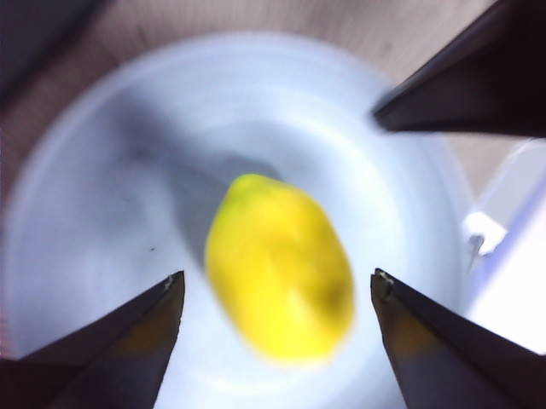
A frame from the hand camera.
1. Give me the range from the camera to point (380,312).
About 12.0 cm
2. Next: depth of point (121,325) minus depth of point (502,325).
About -19.4 cm
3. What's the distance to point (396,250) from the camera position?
About 24.1 cm
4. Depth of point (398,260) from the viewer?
About 24.2 cm
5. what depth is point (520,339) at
About 28.9 cm
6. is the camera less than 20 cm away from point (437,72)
Yes
